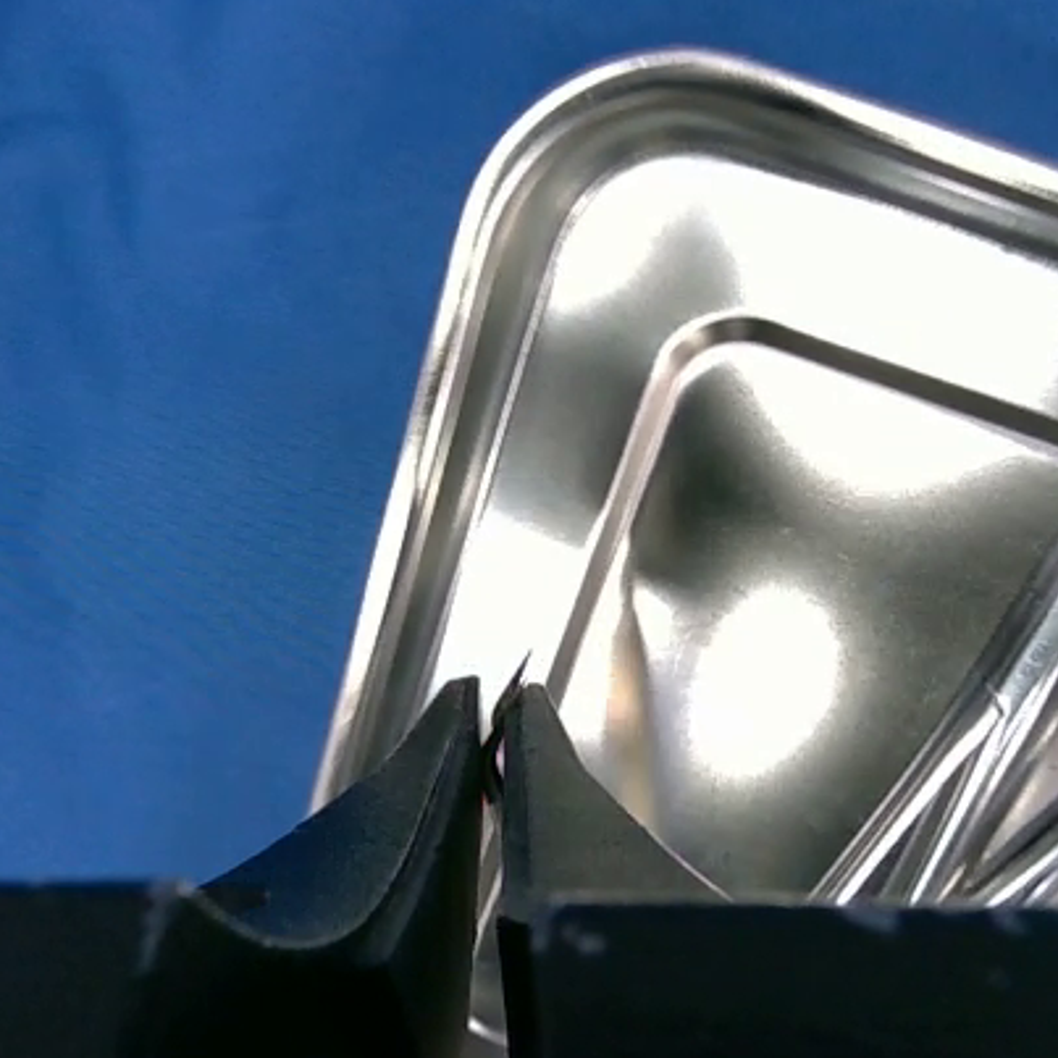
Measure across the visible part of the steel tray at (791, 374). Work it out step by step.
Real size ≈ 13.9 cm
Edge pixels: (817, 883), (1048, 169)
Apparent size = √((1048 − 817)² + (883 − 169)²) = 750 px
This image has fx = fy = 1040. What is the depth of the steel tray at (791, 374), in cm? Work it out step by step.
Distance from the camera = focal length × real size ÷ apparent size = 1040 × 13.9 ÷ 750 = 19.3 cm
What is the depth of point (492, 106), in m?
0.174
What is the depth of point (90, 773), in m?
0.232
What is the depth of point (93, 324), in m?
0.197
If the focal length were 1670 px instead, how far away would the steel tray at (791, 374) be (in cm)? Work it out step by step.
Distance from the camera = focal length × real size ÷ apparent size = 1670 × 13.9 ÷ 750 = 31.0 cm
